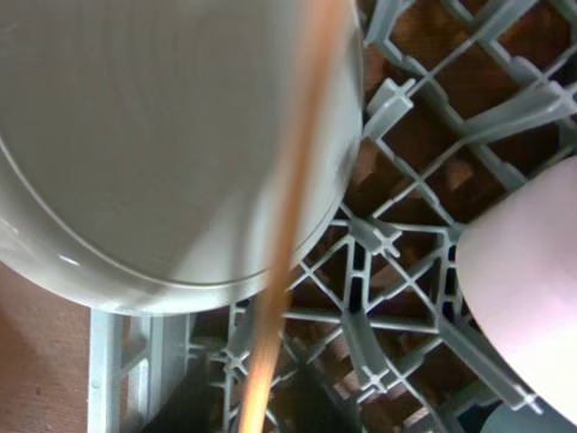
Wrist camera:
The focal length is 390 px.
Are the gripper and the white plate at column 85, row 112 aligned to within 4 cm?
no
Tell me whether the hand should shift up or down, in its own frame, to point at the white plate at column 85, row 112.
up
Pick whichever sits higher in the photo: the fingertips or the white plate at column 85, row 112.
the white plate at column 85, row 112
